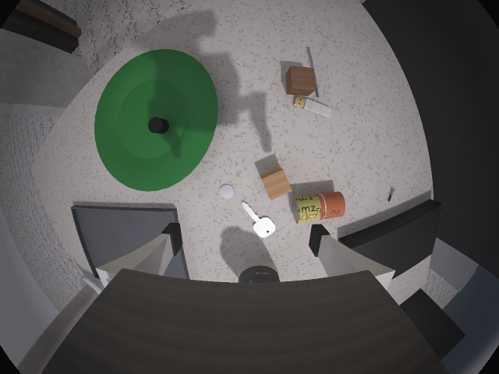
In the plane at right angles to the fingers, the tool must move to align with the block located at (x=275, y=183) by 3.2 centimeters to the right and 2.1 centimeters up.
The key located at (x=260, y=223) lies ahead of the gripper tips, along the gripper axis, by 10.2 centimeters.
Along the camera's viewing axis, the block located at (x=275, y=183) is 20.0 centimeters out.
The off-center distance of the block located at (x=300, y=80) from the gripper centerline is 6.0 centimeters to the right.
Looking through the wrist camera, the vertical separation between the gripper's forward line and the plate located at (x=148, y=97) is 13.3 centimeters up.
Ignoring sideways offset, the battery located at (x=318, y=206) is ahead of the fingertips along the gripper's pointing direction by 7.4 centimeters.
